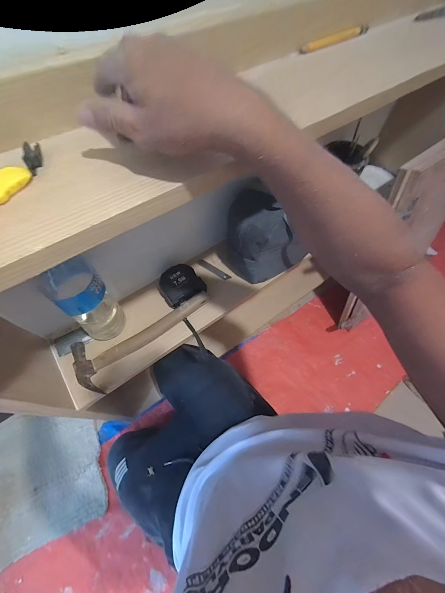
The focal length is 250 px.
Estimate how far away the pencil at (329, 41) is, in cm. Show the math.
Opposite edges: (298, 51), (368, 27)
Physical span across the view ≈ 10.9 cm
Span in the image = √((368 - 298)² + (51 - 27)²) = 74 px
Depth = focal length · physical span / span in the image = 250 · 10.9 / 74 = 36.8 cm
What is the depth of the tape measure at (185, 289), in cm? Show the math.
Opposite edges: (162, 297), (199, 276)
Physical span across the view ≈ 9.5 cm
Span in the image = √((199 - 162)² + (297 - 276)²) = 43 px
Depth = focal length · physical span / span in the image = 250 · 9.5 / 43 = 55.2 cm
